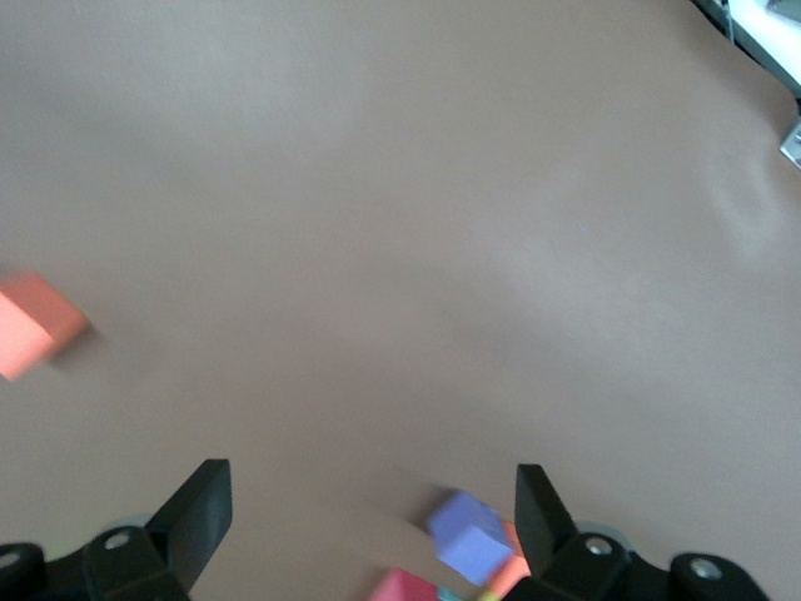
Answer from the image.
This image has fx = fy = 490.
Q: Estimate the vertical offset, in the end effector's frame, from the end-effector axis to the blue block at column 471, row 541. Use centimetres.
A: Go 22.4 cm down.
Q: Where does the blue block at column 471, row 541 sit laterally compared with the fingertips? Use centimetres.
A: Probably 8.2 cm right.
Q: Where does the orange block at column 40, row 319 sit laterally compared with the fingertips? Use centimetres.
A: Probably 32.3 cm left.
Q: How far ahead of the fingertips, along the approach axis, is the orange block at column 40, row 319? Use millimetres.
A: About 278 mm.
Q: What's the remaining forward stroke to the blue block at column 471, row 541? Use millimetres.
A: 341 mm or so.
